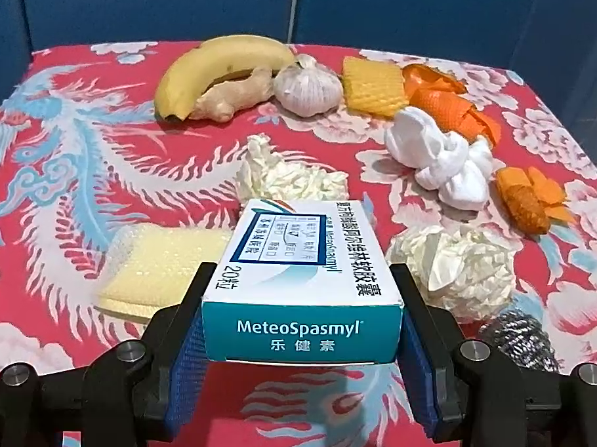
**How wide is the garlic bulb, so I know how far to open the claw? [metres] Digits only.**
0.053

**Depth estimate for the teal-and-white box, please. [metres] Digits only.**
0.097

**Measure how far the teal-and-white box near <303, 286> and the banana near <219, 58> are from each other. [metres] Digits only.**
0.271

